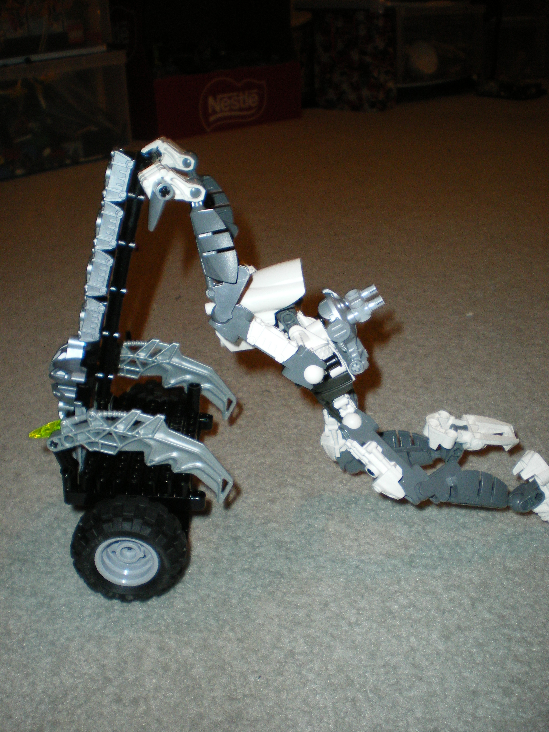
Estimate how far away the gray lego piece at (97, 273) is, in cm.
37.1
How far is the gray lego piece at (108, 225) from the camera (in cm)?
36.0
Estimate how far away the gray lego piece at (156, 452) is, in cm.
37.3
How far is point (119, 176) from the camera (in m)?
0.345
